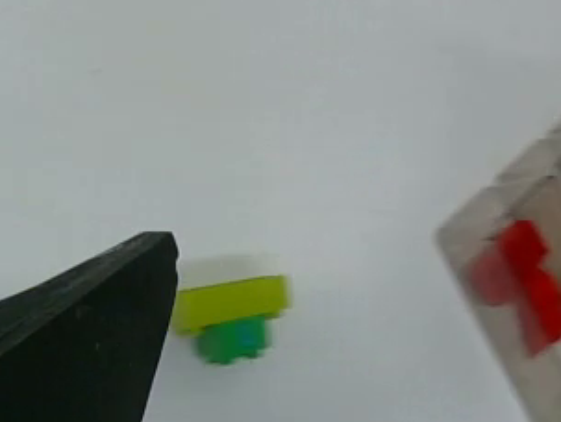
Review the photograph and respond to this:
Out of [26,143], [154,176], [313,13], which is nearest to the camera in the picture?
[26,143]

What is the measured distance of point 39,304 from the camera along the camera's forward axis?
0.11m

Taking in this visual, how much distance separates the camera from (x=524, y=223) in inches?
21.18

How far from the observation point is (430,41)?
53.7 centimetres

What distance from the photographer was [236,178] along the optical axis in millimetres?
449

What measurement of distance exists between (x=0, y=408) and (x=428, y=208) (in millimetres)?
449

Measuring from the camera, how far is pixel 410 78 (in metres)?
0.52

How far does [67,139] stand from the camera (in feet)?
1.32

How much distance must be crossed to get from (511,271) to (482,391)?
9.2cm

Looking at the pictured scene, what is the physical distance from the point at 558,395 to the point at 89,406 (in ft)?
1.51

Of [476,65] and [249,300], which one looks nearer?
[249,300]

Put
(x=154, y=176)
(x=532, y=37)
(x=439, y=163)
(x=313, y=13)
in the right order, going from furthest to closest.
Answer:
(x=532, y=37) > (x=439, y=163) > (x=313, y=13) > (x=154, y=176)

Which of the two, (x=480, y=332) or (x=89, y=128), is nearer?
(x=89, y=128)

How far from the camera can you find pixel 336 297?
1.559 feet

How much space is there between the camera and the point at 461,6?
55.7cm

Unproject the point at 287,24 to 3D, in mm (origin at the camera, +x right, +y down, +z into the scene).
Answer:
(6, -122, 477)

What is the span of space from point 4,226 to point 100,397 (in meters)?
0.28

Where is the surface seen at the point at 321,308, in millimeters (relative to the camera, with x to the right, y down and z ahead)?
(27, 62, 469)

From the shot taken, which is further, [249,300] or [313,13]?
[313,13]

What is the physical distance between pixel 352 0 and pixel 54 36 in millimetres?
203

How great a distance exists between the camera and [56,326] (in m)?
0.11

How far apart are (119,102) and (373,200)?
17.8cm

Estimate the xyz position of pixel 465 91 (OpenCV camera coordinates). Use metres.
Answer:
(0.144, -0.093, 0.549)
